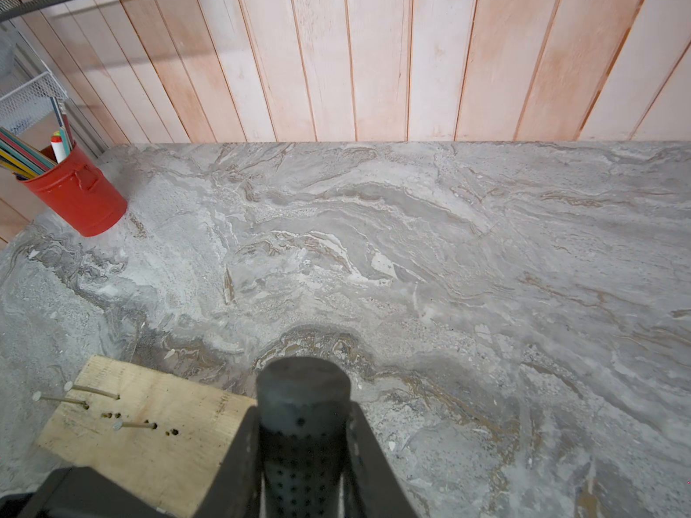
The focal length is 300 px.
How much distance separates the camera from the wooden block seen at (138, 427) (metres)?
~0.227 metres
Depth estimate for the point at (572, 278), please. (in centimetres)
~30.9 centimetres
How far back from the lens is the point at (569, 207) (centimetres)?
~35.8 centimetres
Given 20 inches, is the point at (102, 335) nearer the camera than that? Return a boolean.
true
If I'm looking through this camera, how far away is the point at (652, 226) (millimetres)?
~332 millimetres
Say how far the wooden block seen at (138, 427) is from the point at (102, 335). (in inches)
~6.7 inches
